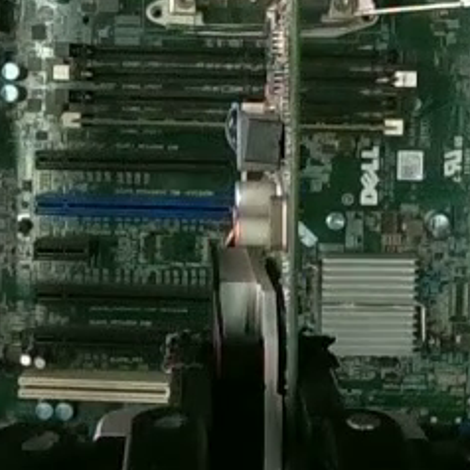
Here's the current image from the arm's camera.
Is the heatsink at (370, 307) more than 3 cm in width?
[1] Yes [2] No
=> 1
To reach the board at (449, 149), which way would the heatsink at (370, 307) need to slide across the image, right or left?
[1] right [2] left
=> 1
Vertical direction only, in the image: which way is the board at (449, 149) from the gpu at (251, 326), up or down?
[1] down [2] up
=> 2
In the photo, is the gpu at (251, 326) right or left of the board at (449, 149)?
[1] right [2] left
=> 2
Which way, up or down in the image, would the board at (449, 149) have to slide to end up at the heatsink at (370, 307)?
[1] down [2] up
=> 1
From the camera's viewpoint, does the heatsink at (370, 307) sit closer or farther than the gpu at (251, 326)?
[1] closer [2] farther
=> 2
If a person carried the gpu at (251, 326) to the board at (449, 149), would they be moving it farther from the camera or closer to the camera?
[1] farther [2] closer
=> 1
